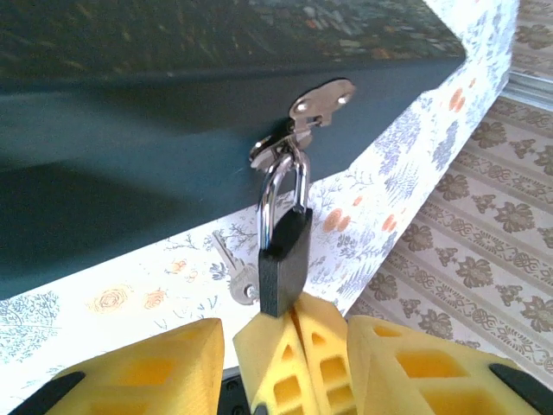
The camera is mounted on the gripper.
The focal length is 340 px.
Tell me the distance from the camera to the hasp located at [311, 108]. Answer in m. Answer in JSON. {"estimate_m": 0.090}
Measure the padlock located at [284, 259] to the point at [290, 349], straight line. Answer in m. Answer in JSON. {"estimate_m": 0.041}
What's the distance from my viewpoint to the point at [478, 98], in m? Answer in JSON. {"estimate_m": 0.629}
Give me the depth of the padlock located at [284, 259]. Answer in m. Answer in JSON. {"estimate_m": 0.110}
